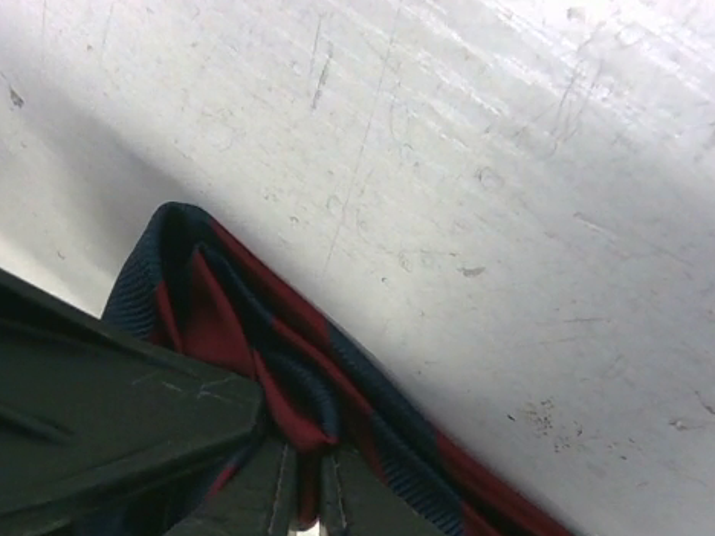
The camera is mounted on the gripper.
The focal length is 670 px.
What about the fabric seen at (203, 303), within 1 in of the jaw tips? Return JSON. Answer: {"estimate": false}
